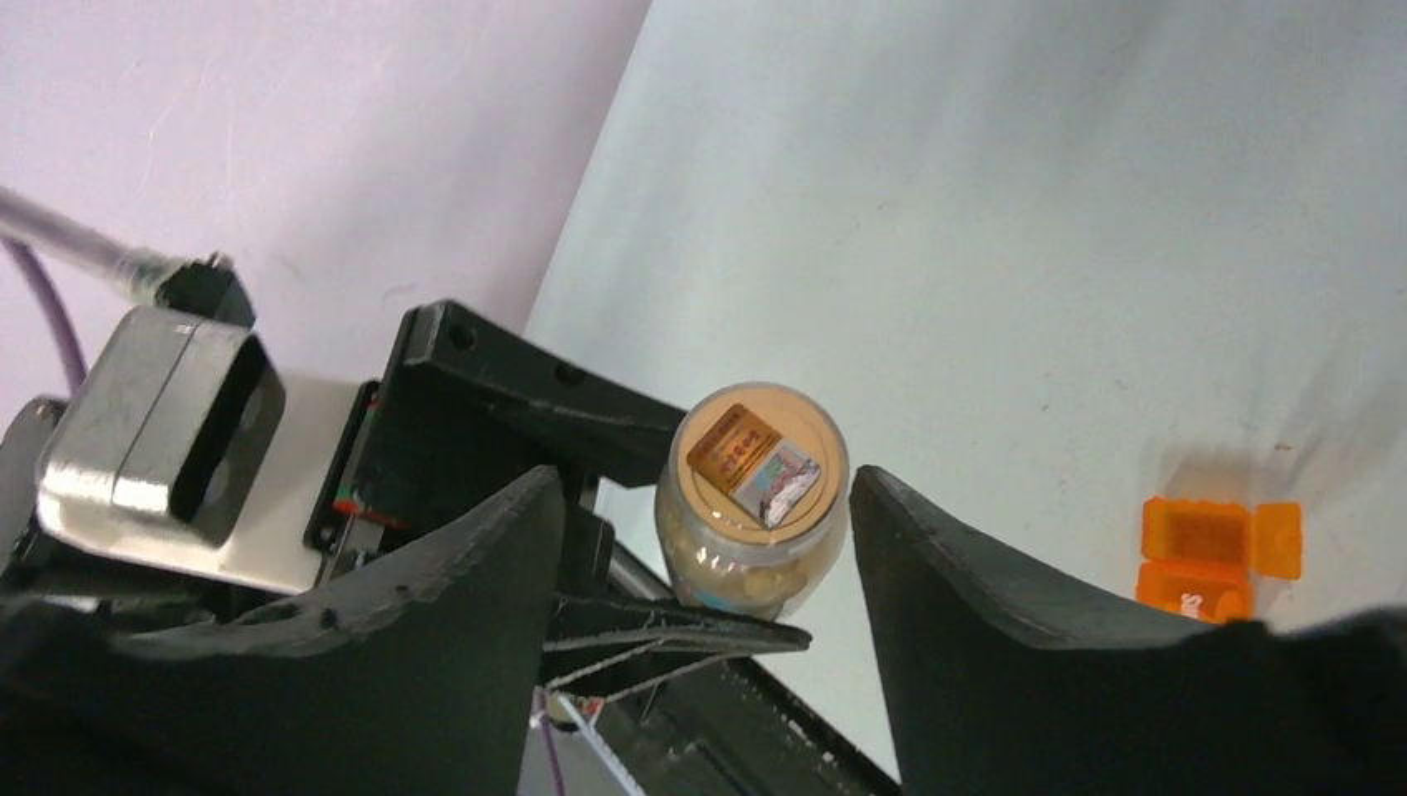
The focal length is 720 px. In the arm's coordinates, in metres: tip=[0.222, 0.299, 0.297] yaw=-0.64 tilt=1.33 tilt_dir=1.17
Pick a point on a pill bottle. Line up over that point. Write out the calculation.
Pill bottle: at (754, 526)
Going straight down, the gripper lands at: (725, 487)
Error right in the picture ~ 0.004 m
Error up in the picture ~ -0.008 m
Picture right, in the arm's axes = (cos(yaw), sin(yaw)) = (cos(-0.64), sin(-0.64)) = (0.802, -0.597)
Picture up, in the arm's axes = (-sin(yaw), cos(yaw)) = (0.597, 0.802)
Move = error right * picture right + error up * picture up = 0.004 * (0.802, -0.597) + (-0.008) * (0.597, 0.802) = (-0.002, -0.009) m
Goal = tip + move = (0.222, 0.299) + (-0.002, -0.009) = (0.220, 0.290) m
Length of the move = sqrt((-0.002)**2 + (-0.009)**2) = 0.009 m
Already lined up (within 0.02 m)? 0.009 < 0.02, so yes
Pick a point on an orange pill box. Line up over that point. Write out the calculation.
Orange pill box: at (1203, 592)
Going straight down, the gripper lands at: (725, 487)
Error right in the picture ~ 0.040 m
Error up in the picture ~ -0.010 m
Picture right, in the arm's axes = (cos(yaw), sin(yaw)) = (cos(-0.64), sin(-0.64)) = (0.802, -0.597)
Picture up, in the arm's axes = (-sin(yaw), cos(yaw)) = (0.597, 0.802)
Move = error right * picture right + error up * picture up = 0.040 * (0.802, -0.597) + (-0.010) * (0.597, 0.802) = (0.026, -0.032) m
Goal = tip + move = (0.222, 0.299) + (0.026, -0.032) = (0.248, 0.267) m
Length of the move = sqrt(0.026**2 + (-0.032)**2) = 0.041 m
Already lined up (within 0.02 m)? 0.041 >= 0.02, so no
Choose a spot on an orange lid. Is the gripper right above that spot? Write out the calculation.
Orange lid: at (1276, 526)
Going straight down, the gripper lands at: (725, 487)
Error right in the picture ~ 0.072 m
Error up in the picture ~ 0.010 m (as if seen from straight overhead; perspective puts the point's pixel below the landing spot)
Picture right, in the arm's axes = (cos(yaw), sin(yaw)) = (cos(-0.64), sin(-0.64)) = (0.802, -0.597)
Picture up, in the arm's axes = (-sin(yaw), cos(yaw)) = (0.597, 0.802)
Move = error right * picture right + error up * picture up = 0.072 * (0.802, -0.597) + 0.010 * (0.597, 0.802) = (0.064, -0.035) m
Goal = tip + move = (0.222, 0.299) + (0.064, -0.035) = (0.286, 0.264) m
Length of the move = sqrt(0.064**2 + (-0.035)**2) = 0.073 m
Lined up (within 0.02 m)? 0.073 >= 0.02, so no
